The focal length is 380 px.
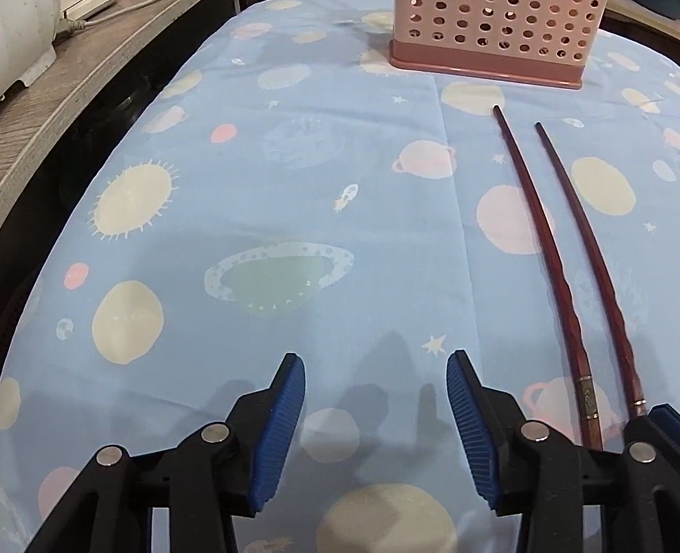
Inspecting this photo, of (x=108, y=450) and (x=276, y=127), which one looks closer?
(x=108, y=450)

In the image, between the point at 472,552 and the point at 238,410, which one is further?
the point at 472,552

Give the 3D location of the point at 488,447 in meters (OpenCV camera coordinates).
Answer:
(0.033, 0.040, 0.075)

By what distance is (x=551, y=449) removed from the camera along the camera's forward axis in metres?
0.066

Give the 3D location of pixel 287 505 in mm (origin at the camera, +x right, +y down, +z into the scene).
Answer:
(-23, 92, 130)

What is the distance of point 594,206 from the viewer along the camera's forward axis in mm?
193

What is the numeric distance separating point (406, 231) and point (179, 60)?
1.675 feet

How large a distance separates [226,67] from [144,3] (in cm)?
16.0

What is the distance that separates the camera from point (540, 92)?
25.8cm

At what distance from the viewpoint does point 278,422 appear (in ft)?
0.300

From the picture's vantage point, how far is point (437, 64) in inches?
10.86

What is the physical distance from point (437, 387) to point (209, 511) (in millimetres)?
115

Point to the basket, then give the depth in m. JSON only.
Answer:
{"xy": [495, 10], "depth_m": 0.222}

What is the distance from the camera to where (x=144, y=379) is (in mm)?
161

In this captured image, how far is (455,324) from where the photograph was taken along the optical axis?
0.540 feet

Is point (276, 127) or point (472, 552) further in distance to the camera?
point (276, 127)

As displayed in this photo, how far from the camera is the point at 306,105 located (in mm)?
258

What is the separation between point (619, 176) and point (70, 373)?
370 mm
